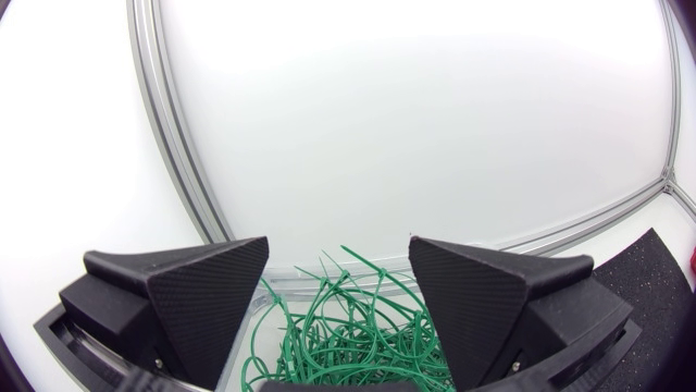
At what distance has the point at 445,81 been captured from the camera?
267 mm

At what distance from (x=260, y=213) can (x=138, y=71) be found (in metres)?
0.29

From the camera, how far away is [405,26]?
0.798 ft

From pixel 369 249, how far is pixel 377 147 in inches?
6.96

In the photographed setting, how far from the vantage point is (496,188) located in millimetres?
325

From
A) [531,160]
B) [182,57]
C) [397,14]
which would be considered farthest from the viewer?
[531,160]

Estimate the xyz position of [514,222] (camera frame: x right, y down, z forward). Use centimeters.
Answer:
(31.4, 8.0, 35.0)

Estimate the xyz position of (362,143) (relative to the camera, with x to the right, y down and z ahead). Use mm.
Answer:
(32, -44, 314)

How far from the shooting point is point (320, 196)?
35.4 cm

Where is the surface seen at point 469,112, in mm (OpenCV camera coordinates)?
(171, -84, 281)

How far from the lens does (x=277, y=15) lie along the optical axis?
9.70 inches

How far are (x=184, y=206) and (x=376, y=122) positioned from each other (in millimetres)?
310

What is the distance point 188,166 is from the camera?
306 millimetres

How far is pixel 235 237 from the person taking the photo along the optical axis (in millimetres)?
404

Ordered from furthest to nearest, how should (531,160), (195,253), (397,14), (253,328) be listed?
(253,328)
(531,160)
(397,14)
(195,253)

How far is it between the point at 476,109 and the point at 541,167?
16.7cm

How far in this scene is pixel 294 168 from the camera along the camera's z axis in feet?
1.11

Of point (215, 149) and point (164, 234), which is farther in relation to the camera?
point (215, 149)

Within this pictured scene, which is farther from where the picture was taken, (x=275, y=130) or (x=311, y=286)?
(x=311, y=286)

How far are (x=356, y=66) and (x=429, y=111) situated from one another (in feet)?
0.35

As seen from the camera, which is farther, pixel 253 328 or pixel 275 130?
pixel 253 328

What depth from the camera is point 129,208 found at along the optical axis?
22.4 cm

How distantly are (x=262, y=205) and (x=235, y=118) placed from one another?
14.0 cm
